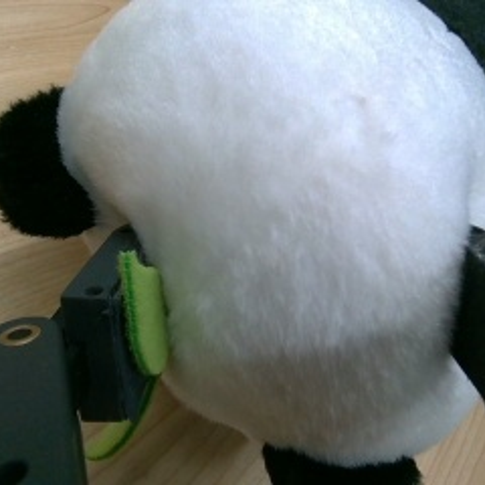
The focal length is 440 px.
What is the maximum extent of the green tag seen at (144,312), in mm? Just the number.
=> 23
